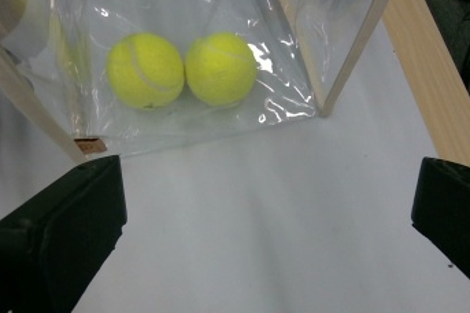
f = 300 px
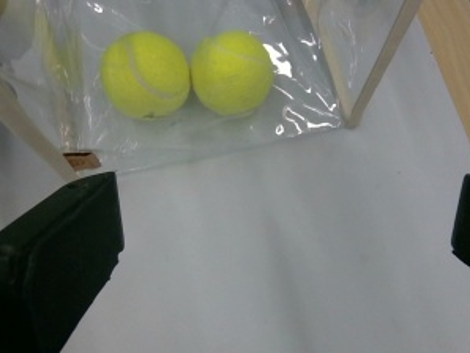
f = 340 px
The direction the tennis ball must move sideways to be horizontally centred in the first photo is right.
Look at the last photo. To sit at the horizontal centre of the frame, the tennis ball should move right.
